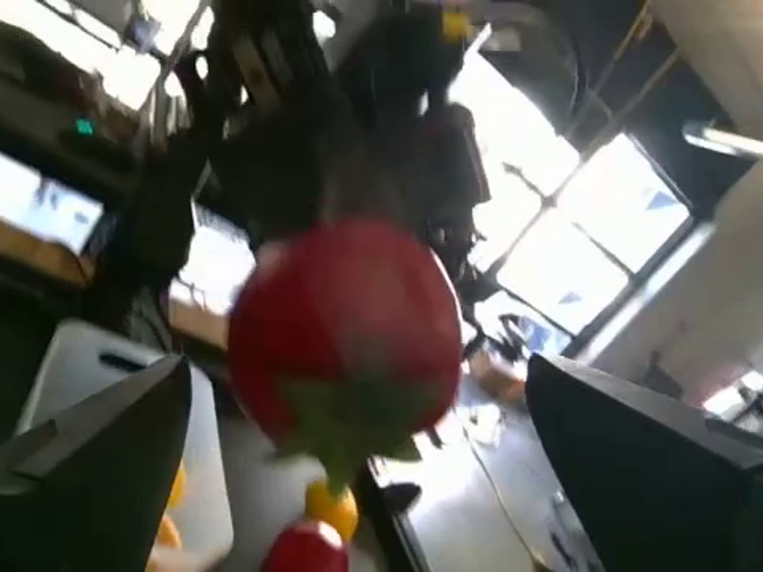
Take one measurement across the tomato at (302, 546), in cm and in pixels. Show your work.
Physical size: about 6.0 cm
Edge pixels: (272, 546), (344, 546)
Apparent size = 344 - 272 = 72 px
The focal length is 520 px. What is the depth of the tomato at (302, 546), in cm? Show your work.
Depth = focal length * physical size / apparent size = 520 * 6.0 / 72 = 43.3 cm
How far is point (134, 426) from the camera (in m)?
0.079
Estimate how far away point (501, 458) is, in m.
3.658
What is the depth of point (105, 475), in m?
0.071
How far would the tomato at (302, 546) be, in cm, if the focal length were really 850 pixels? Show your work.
Depth = focal length * physical size / apparent size = 850 * 6.0 / 72 = 70.8 cm
